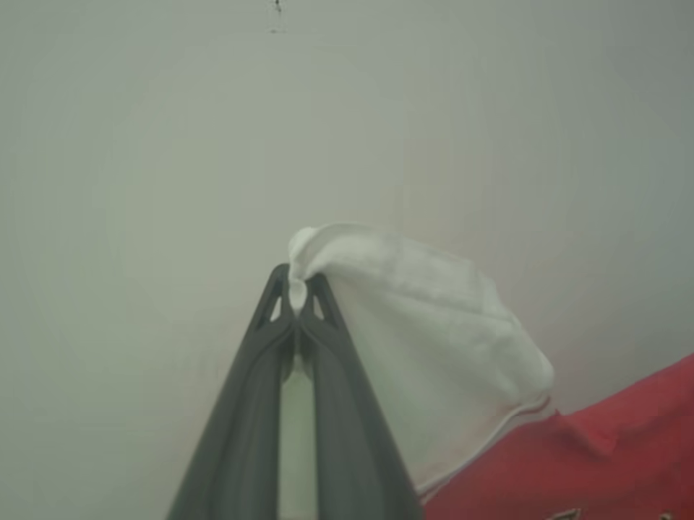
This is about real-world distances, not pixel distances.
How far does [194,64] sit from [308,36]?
11.4 centimetres

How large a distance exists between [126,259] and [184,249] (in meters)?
0.040

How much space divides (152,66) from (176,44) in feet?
0.100

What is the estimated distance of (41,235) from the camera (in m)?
0.219

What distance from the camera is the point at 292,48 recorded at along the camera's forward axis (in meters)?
0.334

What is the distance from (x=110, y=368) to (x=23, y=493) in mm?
122

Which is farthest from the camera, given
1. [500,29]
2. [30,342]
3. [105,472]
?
[500,29]

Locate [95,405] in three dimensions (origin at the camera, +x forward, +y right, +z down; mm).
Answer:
(244, -184, 108)

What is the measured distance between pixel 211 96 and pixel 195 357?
23.3cm

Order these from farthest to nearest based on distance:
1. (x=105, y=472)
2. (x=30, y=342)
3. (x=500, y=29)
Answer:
(x=500, y=29)
(x=105, y=472)
(x=30, y=342)

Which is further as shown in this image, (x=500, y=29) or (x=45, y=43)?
(x=500, y=29)

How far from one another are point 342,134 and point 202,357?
0.784 ft

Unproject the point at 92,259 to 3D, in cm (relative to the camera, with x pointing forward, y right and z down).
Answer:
(22.7, -17.5, 0.0)

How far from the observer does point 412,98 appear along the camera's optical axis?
36.8 centimetres

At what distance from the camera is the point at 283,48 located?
33.1 centimetres

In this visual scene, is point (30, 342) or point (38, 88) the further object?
point (38, 88)

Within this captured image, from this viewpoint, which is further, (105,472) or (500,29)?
(500,29)

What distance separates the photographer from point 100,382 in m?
0.242

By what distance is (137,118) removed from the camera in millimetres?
292

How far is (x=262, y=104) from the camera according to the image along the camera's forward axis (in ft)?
1.067

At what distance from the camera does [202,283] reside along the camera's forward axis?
251mm

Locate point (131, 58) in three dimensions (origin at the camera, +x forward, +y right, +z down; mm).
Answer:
(295, -195, -184)

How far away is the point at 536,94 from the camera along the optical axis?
39.8 centimetres
